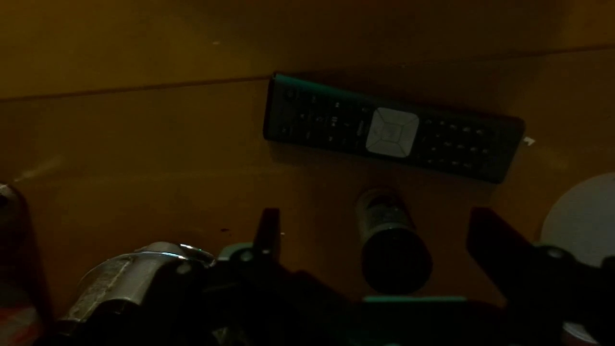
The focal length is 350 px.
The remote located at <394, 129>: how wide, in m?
Around 0.044 m.
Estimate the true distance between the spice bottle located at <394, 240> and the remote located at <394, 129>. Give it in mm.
Around 86 mm.
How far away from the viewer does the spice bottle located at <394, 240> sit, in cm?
Around 22.3 cm.
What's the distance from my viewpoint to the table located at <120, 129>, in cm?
Around 30.2 cm.
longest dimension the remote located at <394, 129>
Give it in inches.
Around 7.4 in.
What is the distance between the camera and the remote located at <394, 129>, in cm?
Around 26.3 cm.
